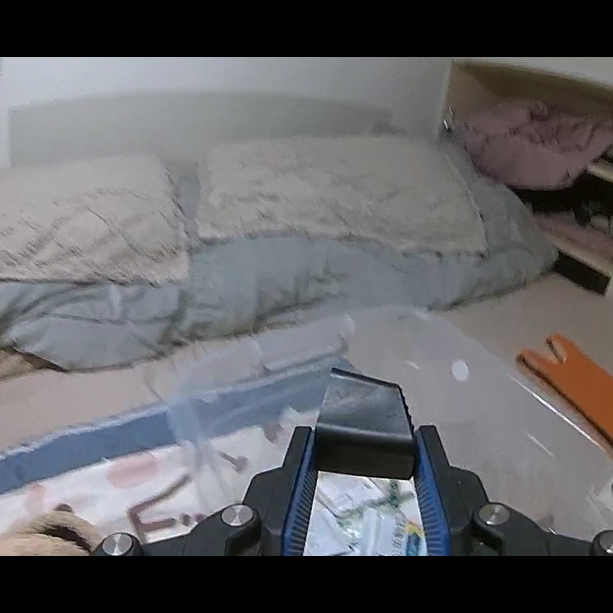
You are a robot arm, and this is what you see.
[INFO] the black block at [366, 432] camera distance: 10.7 centimetres.
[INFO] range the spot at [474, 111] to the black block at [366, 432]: 157.3 centimetres.
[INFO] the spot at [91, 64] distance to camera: 76.1 centimetres.
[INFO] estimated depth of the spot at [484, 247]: 89.9 centimetres.
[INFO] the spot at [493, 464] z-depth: 35.7 centimetres.
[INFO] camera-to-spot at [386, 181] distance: 88.5 centimetres.
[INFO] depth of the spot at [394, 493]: 41.7 centimetres.
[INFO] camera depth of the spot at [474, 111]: 132.3 centimetres.
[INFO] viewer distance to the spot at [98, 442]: 44.6 centimetres.
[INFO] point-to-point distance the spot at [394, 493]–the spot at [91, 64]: 109.3 centimetres.
